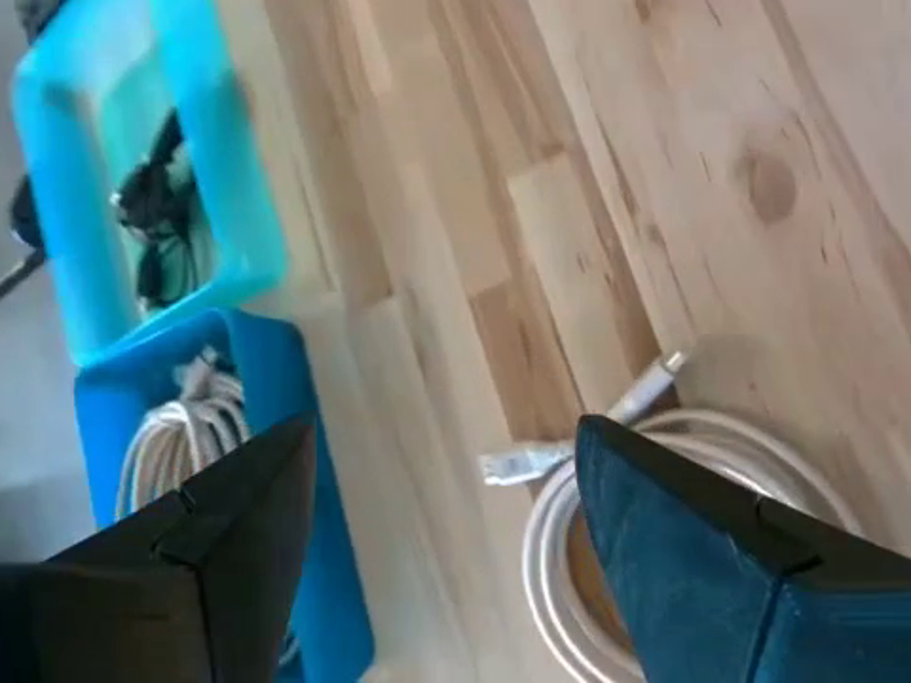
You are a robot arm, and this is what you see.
what depth is the blue bin at column 124, row 386 at 0.485m
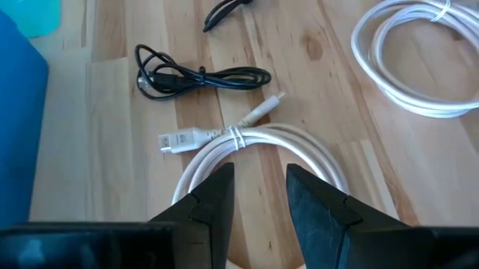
what depth is the blue bin at column 24, row 67 at 0.217m
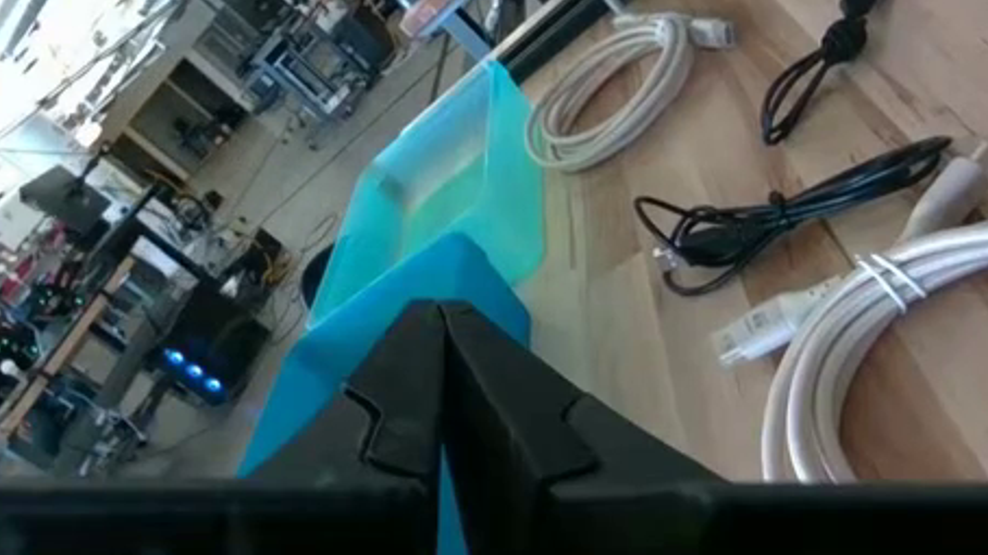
what depth is the blue bin at column 431, row 270 at 0.469m
